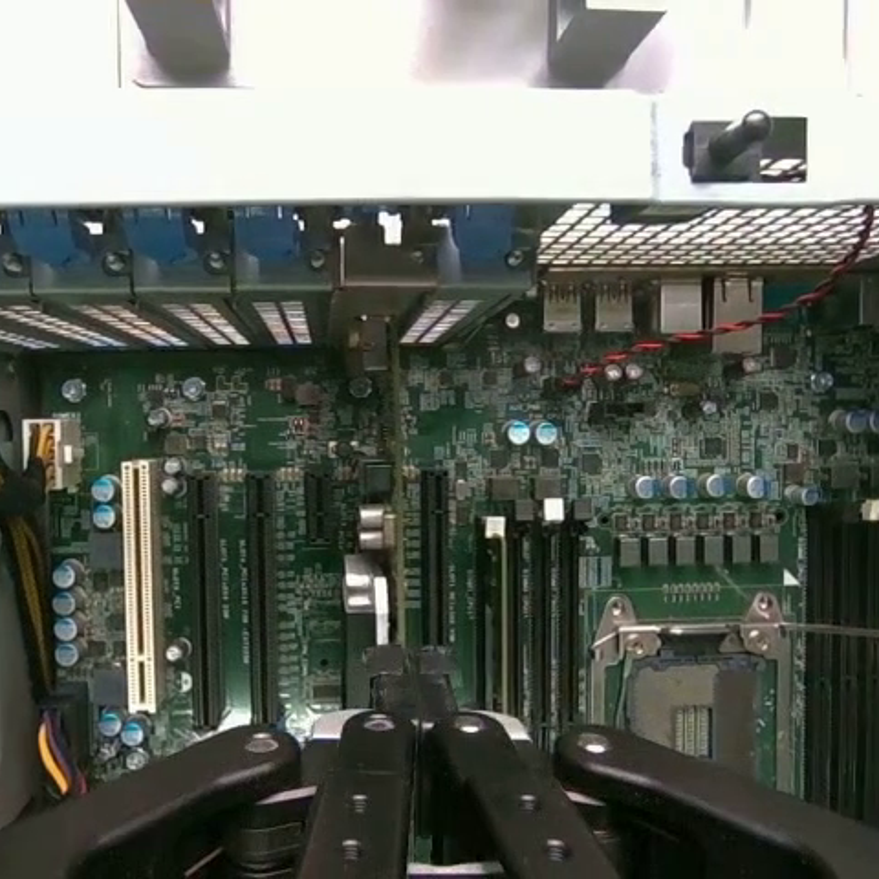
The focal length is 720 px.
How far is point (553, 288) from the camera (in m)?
0.24
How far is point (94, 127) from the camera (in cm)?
10.4
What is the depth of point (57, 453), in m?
0.23
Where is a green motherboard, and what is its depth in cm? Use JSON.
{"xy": [597, 541], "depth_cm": 26.2}
